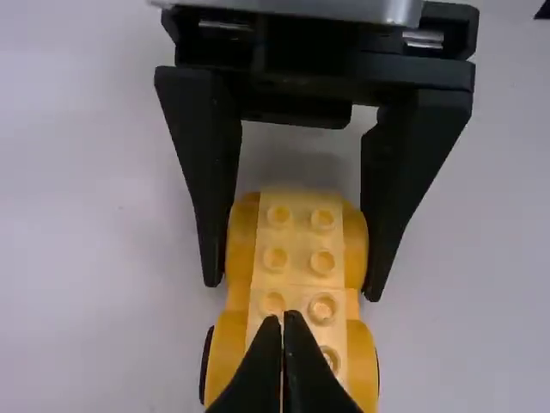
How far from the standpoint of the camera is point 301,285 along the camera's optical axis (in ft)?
0.36

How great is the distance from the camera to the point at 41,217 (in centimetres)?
15.7

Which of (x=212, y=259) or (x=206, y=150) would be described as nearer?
(x=206, y=150)

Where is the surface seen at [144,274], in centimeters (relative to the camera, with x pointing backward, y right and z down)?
(-14.8, -6.1, 2.9)

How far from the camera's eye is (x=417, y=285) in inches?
6.16

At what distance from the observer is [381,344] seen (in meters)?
0.14

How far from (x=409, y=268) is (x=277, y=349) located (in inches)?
4.25

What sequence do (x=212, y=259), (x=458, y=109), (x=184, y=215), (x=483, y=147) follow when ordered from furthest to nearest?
(x=483, y=147) > (x=184, y=215) > (x=212, y=259) > (x=458, y=109)

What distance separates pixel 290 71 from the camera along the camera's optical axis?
0.10 meters

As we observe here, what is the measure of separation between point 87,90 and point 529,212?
0.861 feet

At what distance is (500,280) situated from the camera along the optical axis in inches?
6.35

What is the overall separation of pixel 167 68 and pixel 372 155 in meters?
0.08

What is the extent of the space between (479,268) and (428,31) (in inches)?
4.52

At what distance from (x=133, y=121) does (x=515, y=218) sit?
0.22 m

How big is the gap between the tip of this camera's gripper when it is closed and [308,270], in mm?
23

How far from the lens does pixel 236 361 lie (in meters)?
0.10

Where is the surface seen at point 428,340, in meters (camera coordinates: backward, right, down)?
(-0.145, 0.063, 0.057)

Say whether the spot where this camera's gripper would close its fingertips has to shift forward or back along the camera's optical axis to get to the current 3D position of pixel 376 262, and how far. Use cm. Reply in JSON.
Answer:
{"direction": "forward", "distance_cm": 3.3}

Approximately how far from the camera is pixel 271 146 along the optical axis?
0.19m

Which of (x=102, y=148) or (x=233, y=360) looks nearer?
(x=233, y=360)

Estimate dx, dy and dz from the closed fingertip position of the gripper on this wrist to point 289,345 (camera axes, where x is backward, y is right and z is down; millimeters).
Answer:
(23, 1, -5)

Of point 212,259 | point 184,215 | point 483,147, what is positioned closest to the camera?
point 212,259

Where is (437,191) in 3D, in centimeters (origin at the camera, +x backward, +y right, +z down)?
(-18.4, 8.5, -1.0)

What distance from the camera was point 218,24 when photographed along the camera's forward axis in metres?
0.10

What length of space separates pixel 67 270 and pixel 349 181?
0.14 meters

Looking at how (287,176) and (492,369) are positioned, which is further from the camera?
(287,176)

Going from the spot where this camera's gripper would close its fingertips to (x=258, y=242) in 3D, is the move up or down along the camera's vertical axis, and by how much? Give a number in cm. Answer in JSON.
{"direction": "up", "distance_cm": 2.3}
